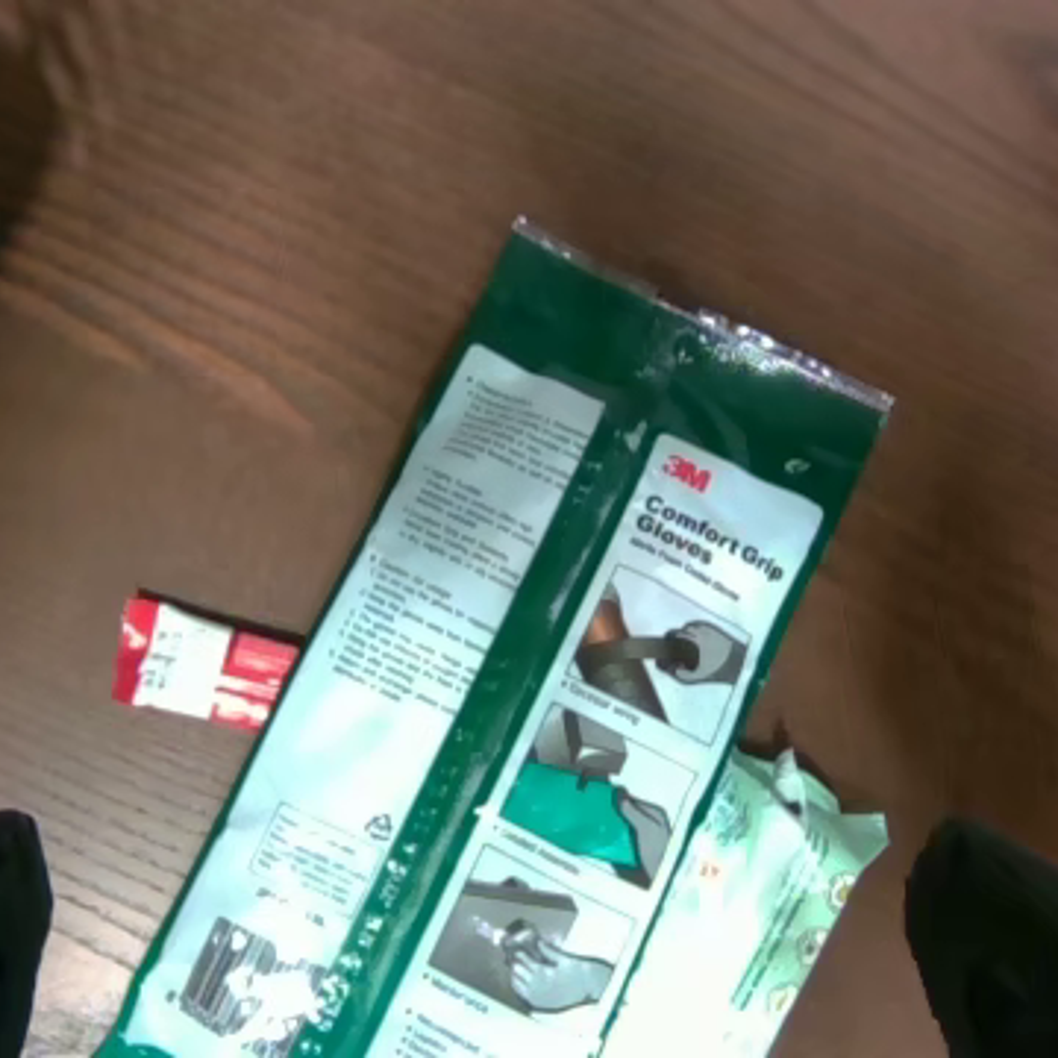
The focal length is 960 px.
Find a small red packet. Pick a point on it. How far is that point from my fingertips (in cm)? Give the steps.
Where the fingertips would meet: at (462, 869), depth ≈ 9.5 cm
Small red packet: at (207, 662), depth ≈ 30.4 cm
Ahead = object depth - fingertip depth = 30.4 - 9.5 = 20.9 cm
Right of the fingertips ≈ -8.3 cm
Down from the fingertips ≈ 0.8 cm
Total distance = sqrt(ahead^2 + right^2 + down^2) = sqrt(20.9^2 + (-8.3)^2 + 0.8^2) = 22.5 cm
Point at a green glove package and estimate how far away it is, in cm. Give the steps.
Pixel: (421, 897)
Opposite edges: (314, 635), (695, 826)
Size in pixels = sqrt((695 - 314)^2 + (826 - 635)^2) = 426 px
Real size ≈ 13.0 cm
Depth = focal length * real size / size in pixels = 960 * 13.0 / 426 = 29.3 cm
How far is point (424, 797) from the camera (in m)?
0.289
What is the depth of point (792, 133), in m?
0.358
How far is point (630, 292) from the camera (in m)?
0.322
